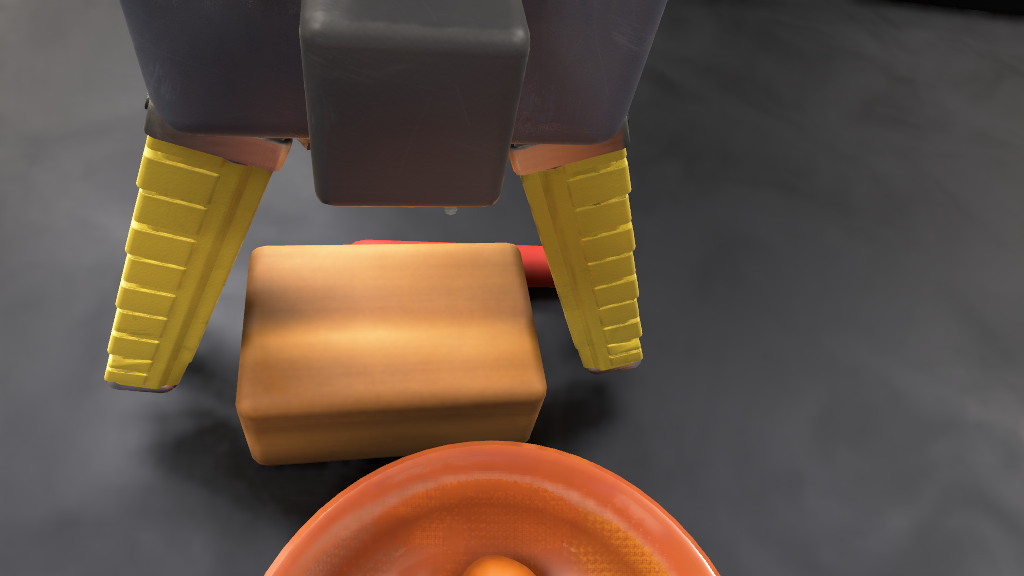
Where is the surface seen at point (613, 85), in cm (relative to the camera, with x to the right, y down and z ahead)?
(1.9, -3.8, 13.3)

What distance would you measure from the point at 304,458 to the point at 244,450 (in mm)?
22

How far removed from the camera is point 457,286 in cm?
22.3

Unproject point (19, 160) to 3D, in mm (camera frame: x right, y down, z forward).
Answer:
(-193, -50, 279)

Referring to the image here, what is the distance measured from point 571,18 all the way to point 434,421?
127 mm

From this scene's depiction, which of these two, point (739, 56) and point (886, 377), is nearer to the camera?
point (886, 377)

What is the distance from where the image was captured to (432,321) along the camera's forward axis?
8.42 inches

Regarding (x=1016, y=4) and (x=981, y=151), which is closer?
(x=981, y=151)

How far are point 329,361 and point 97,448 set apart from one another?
8.1cm

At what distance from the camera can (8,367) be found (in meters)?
0.227

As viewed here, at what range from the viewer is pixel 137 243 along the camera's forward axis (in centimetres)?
15.5

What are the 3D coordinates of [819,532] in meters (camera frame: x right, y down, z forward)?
(0.101, 0.081, 0.234)

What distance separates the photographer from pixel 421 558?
7.71 inches

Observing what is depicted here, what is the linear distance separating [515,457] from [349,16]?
0.125 metres

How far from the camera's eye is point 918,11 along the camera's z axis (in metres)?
0.466

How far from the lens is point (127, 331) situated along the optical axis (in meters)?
0.180

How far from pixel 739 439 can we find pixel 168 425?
7.51 inches

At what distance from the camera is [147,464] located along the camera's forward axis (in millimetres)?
215

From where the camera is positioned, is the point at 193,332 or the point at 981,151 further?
the point at 981,151

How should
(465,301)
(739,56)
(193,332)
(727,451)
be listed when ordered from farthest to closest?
(739,56) → (727,451) → (465,301) → (193,332)

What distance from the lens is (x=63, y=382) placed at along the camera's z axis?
8.94 inches

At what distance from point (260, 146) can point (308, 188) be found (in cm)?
16.1

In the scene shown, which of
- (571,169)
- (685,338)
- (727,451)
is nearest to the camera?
(571,169)
